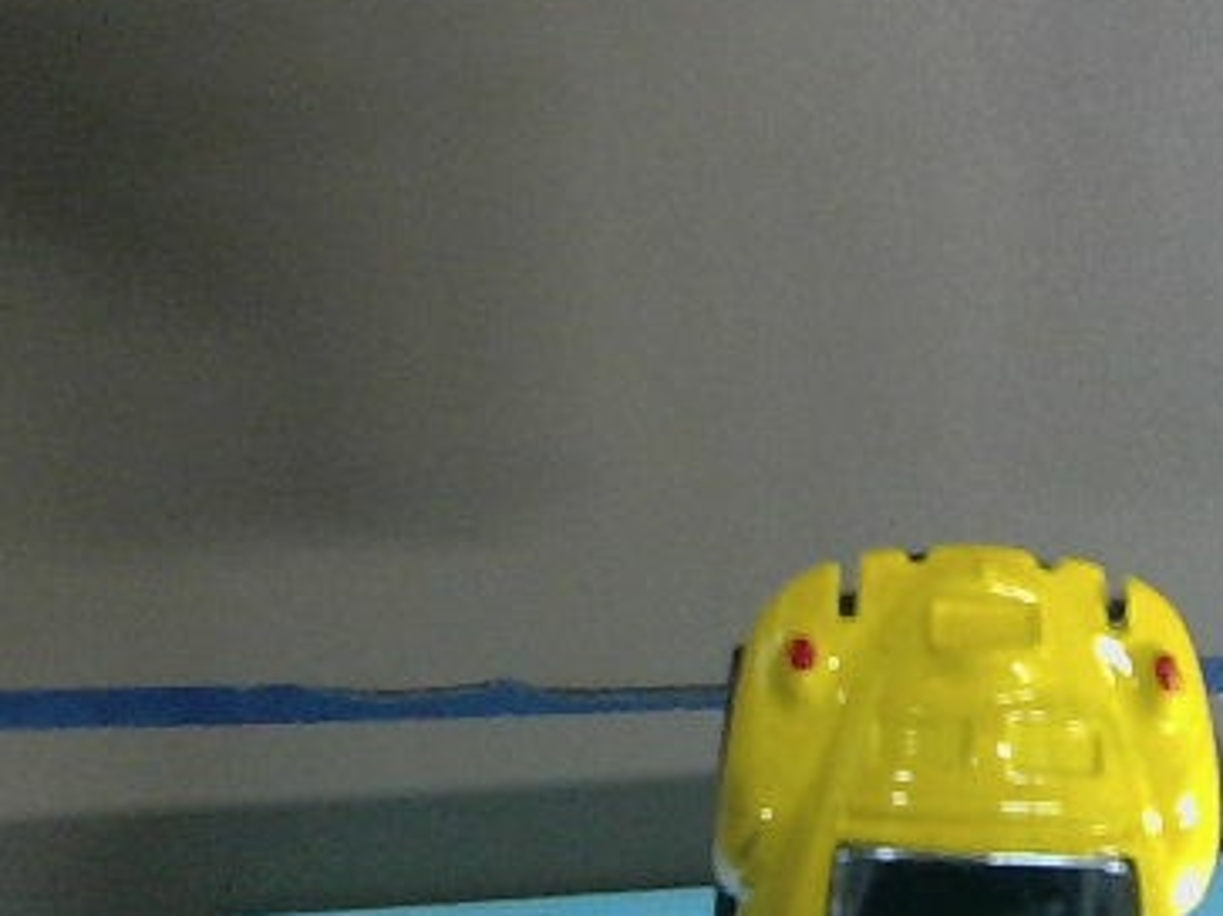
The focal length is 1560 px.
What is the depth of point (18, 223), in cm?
29.2
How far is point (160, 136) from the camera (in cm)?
28.6
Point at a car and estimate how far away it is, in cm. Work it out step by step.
Position in the image: (968, 766)
Opposite edges: (715, 840), (1217, 840)
Apparent span = 1217 − 715 = 502 px
True span ≈ 5.1 cm
Distance = focal length × true span / apparent span = 1560 × 5.1 / 502 = 15.8 cm
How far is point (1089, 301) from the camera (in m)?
0.296
